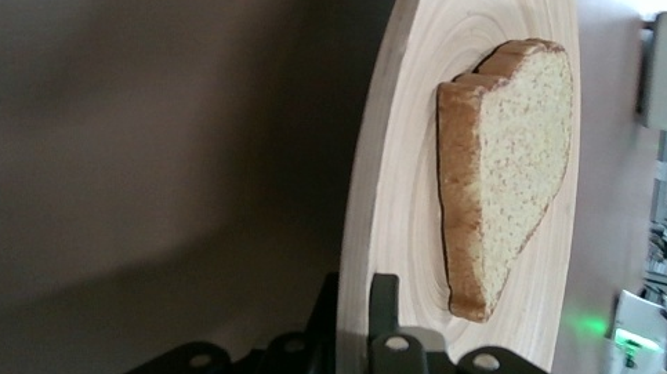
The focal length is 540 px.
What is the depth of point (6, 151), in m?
0.13
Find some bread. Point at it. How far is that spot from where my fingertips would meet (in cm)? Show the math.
Where the fingertips would meet: at (358, 325), depth ≈ 16.4 cm
Bread: at (506, 111), depth ≈ 23.4 cm
Forward = object depth - fingertip depth = 23.4 - 16.4 = 7.0 cm
Right of the fingertips ≈ 6.0 cm
Down from the fingertips ≈ -6.8 cm
Total distance = sqrt(forward^2 + right^2 + down^2) = sqrt(7.0^2 + 6.0^2 + (-6.8)^2) = 11.5 cm
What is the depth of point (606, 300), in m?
1.05
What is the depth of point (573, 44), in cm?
33.5
